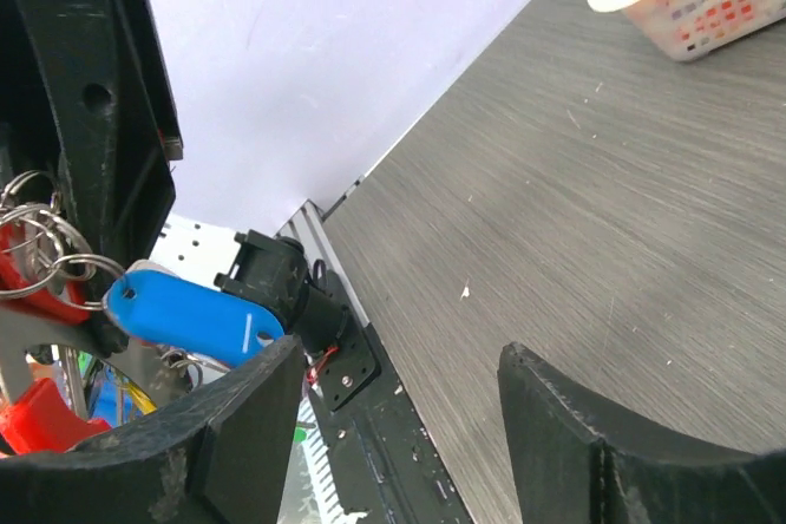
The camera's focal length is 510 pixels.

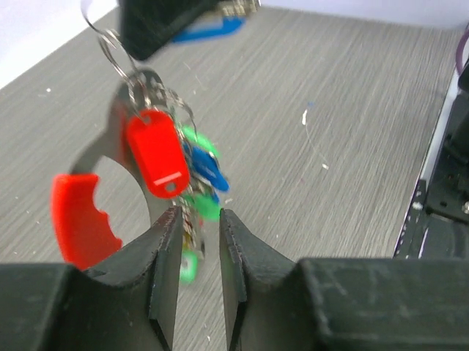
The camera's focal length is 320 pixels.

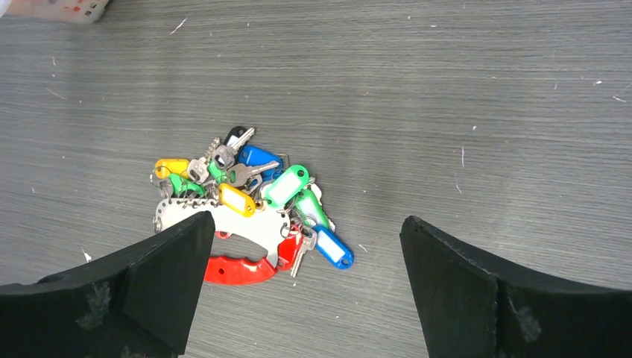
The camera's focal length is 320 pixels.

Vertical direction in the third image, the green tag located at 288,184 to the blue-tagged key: down.
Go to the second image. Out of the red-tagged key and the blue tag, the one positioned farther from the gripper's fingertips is the blue tag.
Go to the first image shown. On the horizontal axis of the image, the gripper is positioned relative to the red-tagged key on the right.
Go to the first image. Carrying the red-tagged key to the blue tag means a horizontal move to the right in the frame.
